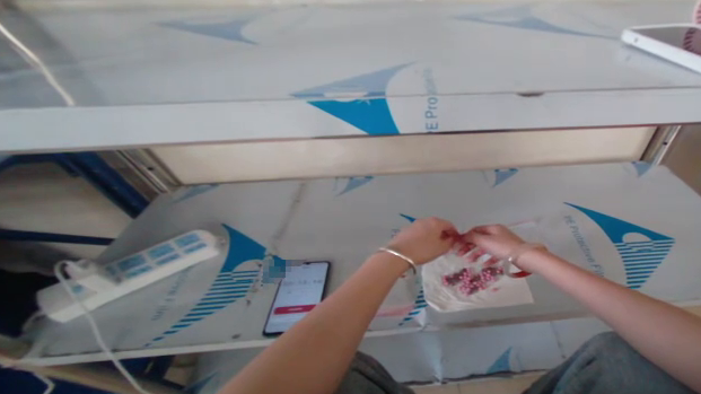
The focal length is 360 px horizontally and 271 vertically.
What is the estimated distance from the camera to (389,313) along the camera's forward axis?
1.831 ft

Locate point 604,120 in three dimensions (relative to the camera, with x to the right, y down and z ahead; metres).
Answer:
(0.171, -0.072, 0.211)

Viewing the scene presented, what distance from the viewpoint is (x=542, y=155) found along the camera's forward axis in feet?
2.63

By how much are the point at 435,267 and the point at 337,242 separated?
197 mm

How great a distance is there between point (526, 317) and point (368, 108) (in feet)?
1.58

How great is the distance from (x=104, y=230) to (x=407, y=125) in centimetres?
105.6

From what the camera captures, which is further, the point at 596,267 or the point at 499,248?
the point at 596,267

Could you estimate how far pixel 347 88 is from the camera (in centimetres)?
24.2

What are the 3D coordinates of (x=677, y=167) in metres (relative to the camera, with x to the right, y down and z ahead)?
(1.126, -0.147, 0.998)

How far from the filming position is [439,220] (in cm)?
42.9

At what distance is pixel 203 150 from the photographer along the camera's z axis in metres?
0.93

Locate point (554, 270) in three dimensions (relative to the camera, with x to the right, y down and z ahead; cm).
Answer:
(21.0, 10.4, 33.2)

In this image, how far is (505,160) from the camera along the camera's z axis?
820 mm

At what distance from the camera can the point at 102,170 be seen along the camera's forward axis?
2.996ft

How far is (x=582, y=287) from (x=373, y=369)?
8.75 inches

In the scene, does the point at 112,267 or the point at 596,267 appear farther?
the point at 112,267

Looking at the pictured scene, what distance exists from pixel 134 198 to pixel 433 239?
76.3cm

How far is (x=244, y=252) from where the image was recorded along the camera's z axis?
2.439 feet

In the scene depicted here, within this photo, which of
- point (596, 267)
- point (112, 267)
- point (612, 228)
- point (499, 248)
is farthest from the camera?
point (112, 267)

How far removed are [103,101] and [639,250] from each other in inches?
35.54

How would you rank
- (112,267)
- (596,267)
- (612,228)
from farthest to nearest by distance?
1. (112,267)
2. (612,228)
3. (596,267)

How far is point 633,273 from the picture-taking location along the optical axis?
48.9 cm
